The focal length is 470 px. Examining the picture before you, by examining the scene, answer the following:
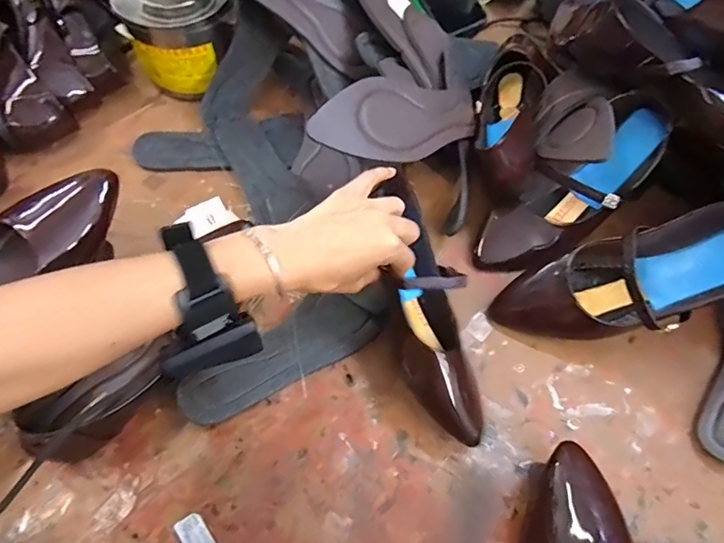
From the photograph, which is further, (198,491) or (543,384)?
(543,384)

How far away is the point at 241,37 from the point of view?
559 millimetres

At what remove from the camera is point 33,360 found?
25.7 centimetres

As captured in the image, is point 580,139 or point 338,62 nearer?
point 580,139

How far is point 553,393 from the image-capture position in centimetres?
45.4

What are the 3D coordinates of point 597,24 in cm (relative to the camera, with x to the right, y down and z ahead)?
(25.3, -26.5, 49.4)

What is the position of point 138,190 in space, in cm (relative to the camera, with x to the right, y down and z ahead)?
(-26.2, -9.5, 56.2)

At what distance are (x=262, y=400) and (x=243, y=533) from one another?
0.108 metres

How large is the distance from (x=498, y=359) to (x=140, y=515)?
348mm

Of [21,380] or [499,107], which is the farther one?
[499,107]

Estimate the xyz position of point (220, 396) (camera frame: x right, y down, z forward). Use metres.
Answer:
(-0.127, 0.113, 0.430)

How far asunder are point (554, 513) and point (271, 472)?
23.7 centimetres

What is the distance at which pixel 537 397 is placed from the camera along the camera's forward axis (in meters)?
0.452

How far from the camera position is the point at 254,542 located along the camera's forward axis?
0.390 meters

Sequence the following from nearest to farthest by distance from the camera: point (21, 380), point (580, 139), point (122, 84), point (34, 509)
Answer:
point (21, 380) < point (34, 509) < point (580, 139) < point (122, 84)

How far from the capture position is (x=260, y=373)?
17.58 inches

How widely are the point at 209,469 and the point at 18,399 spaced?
0.618 feet

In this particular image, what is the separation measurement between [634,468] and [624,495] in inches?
1.17

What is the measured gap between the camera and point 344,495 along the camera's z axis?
1.334 feet

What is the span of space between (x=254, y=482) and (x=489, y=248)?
1.100 feet

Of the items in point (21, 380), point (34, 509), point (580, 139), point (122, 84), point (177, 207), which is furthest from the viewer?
point (122, 84)

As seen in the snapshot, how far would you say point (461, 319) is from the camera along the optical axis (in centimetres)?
48.2

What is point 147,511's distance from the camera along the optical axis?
39.9 centimetres
